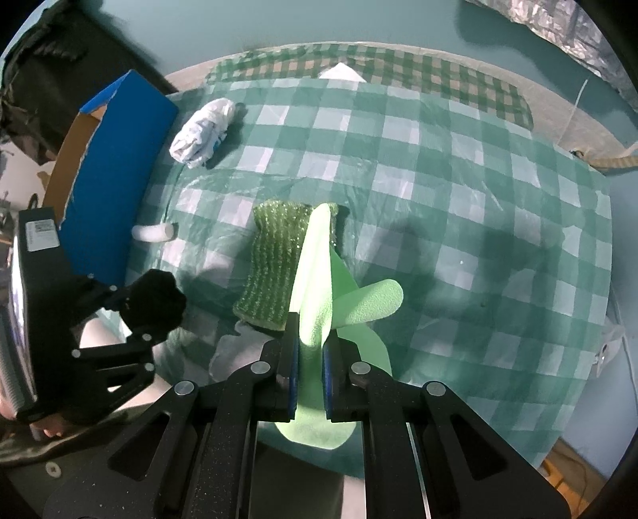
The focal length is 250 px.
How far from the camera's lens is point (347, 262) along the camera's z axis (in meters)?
0.20

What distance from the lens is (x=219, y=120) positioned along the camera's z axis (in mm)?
225

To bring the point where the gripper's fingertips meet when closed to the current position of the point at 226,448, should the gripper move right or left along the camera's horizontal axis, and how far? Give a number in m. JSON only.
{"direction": "left", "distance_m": 0.020}

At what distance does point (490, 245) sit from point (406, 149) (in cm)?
11.3

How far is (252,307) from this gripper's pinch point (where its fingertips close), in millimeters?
78

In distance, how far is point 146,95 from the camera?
8.71 inches

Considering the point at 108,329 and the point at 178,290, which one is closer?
the point at 178,290

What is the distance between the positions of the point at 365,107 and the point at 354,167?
0.240 feet

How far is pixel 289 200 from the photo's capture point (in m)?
0.22

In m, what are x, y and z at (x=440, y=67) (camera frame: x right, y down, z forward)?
(0.397, -0.576, 0.496)

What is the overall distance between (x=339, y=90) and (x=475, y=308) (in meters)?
0.25

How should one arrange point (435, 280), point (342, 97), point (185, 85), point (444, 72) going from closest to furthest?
point (435, 280) → point (342, 97) → point (444, 72) → point (185, 85)

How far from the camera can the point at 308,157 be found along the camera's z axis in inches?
8.62

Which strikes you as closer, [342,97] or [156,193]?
[342,97]

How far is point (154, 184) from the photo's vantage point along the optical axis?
272mm

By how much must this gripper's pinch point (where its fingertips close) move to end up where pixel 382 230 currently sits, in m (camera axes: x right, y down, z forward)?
(0.059, -0.058, 0.064)

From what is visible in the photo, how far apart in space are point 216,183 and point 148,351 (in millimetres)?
179

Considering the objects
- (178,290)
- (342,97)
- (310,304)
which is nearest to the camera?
(310,304)

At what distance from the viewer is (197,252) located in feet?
0.77

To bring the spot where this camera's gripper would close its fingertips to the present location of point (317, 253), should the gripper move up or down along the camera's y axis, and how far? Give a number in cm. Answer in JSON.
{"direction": "up", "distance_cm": 3.8}

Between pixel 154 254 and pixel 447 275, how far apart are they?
305 millimetres

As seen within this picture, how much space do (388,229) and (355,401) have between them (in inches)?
6.00

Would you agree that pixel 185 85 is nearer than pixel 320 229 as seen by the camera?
No

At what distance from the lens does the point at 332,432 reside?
0.323 feet

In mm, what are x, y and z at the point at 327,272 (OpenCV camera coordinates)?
(7, 6, 95)

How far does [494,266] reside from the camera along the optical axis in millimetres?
163

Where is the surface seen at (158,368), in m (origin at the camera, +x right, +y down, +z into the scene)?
(-0.178, 0.131, 0.231)
